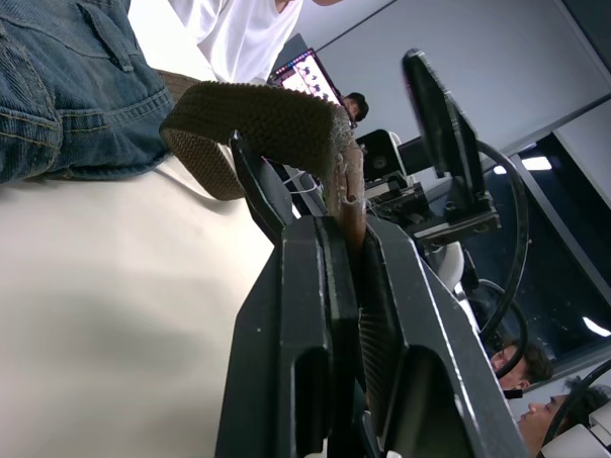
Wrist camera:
Along the viewing direction, how far away is pixel (171, 214)? Answer in m.
0.288
Along the viewing direction, how far away is pixel (47, 77)? Answer in m.
0.184
Along the viewing direction, how far away is pixel (263, 194)? Answer in m.
0.117
